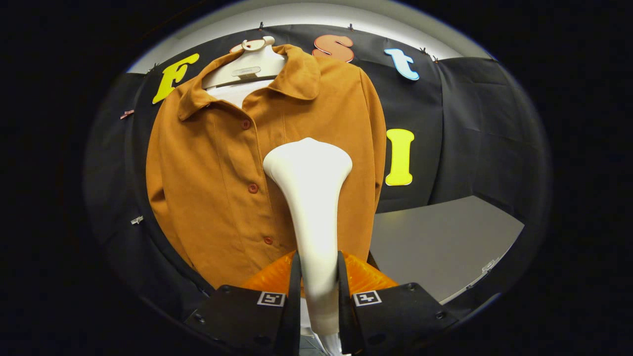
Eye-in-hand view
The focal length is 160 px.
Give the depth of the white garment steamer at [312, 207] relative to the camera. 13.6 cm
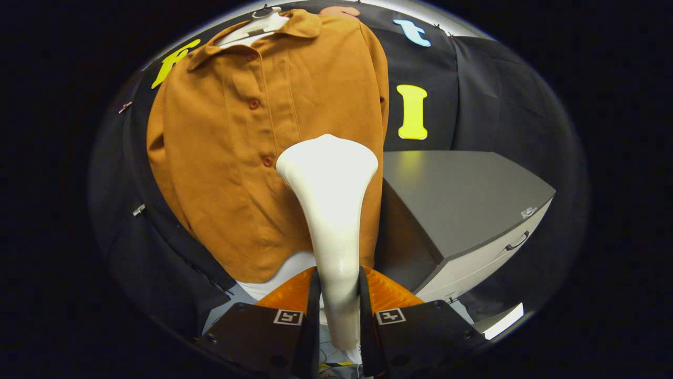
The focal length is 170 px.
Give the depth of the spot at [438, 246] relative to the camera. 13.8 cm
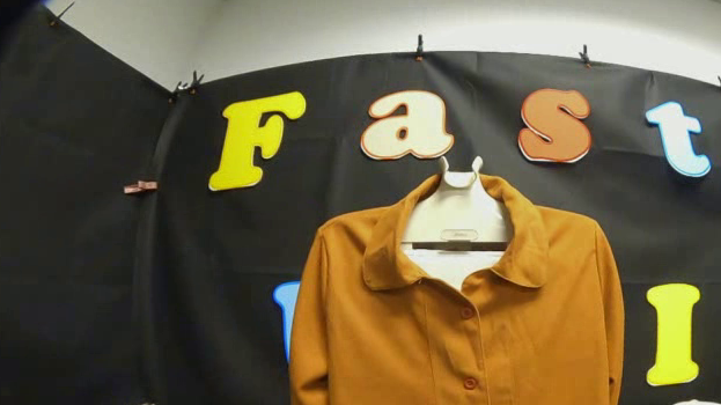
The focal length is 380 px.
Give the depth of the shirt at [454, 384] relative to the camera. 38.8 cm
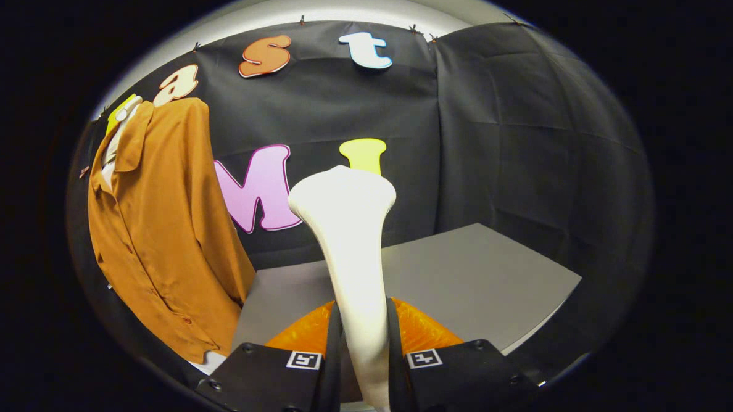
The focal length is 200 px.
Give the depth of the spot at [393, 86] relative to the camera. 69.7 cm
